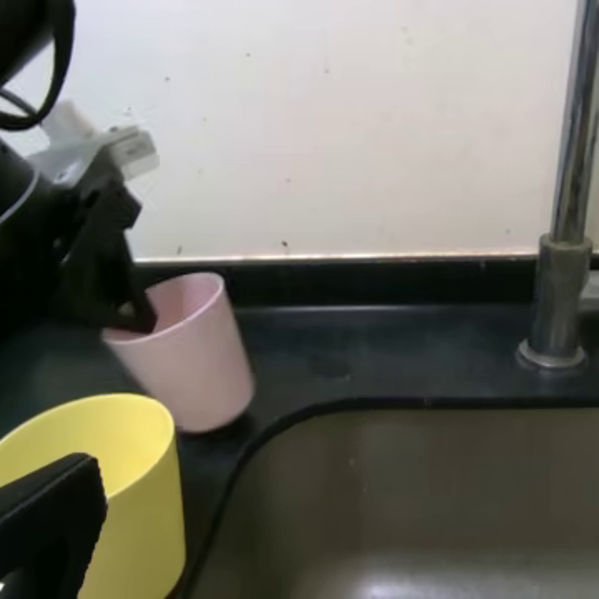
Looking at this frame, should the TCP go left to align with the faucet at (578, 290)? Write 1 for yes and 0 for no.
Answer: 0
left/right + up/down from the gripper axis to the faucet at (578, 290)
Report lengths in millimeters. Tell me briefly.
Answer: It's 141 millimeters right and 94 millimeters down.
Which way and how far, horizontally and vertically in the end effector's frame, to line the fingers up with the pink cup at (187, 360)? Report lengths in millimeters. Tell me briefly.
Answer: Move 104 millimeters left and 95 millimeters down.
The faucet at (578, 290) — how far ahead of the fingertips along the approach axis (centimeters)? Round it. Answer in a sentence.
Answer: The along-axis distance from the fingertips to the faucet at (578, 290) works out to 27 centimeters.
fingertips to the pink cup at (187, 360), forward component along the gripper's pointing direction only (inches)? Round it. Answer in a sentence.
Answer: The forward distance from the fingertips along the gripper's pointing direction to the pink cup at (187, 360) is 7 inches.
